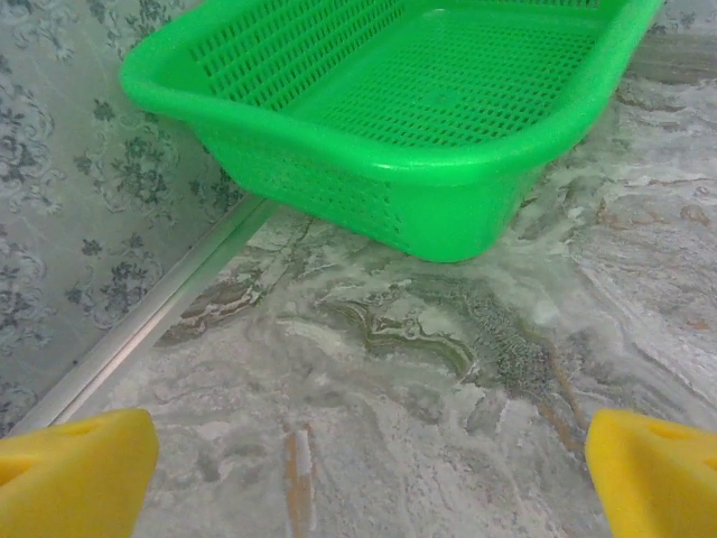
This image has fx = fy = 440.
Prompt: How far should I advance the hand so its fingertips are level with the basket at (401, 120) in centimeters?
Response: 28.2

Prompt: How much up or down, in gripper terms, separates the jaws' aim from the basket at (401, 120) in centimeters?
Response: 3.0 up

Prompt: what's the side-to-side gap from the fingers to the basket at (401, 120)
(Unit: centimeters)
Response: 2.4 to the right

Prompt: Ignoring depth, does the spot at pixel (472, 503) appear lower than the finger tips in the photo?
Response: yes

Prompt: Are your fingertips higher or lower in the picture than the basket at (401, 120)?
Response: lower

